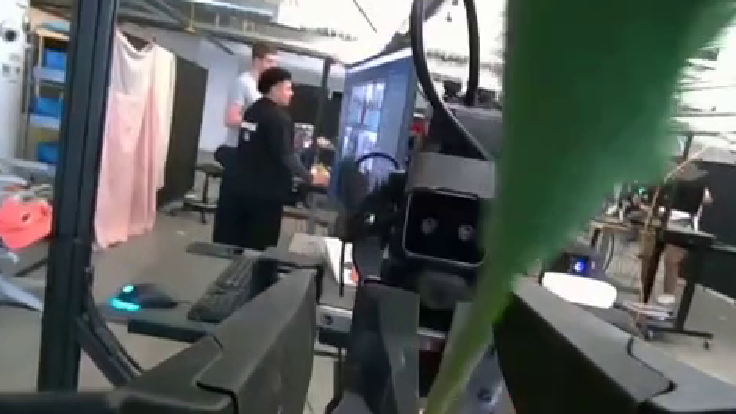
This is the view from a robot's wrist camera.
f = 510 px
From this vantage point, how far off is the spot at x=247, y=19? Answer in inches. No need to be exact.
215 in
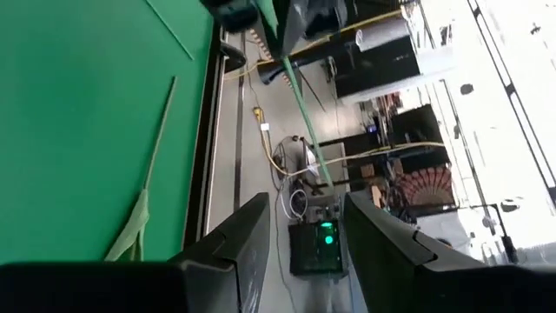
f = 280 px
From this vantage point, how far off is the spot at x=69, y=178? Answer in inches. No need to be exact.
10 in
